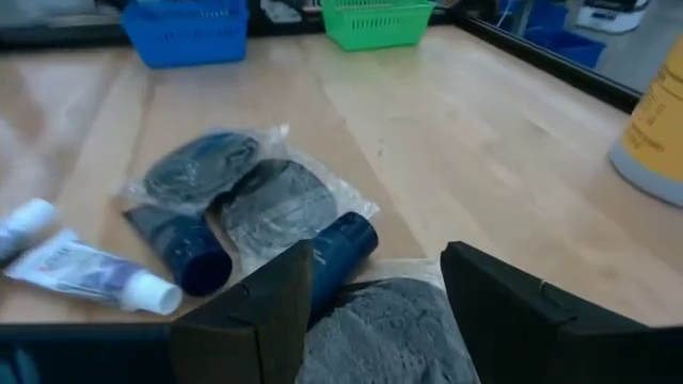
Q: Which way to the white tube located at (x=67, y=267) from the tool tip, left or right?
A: left
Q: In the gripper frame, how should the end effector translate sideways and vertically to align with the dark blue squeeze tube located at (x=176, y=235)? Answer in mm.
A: 103 left; 32 down
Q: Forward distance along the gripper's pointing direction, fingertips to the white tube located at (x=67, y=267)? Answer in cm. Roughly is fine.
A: 6
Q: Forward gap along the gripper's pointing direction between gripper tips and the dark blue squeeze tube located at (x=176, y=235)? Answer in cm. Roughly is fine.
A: 8
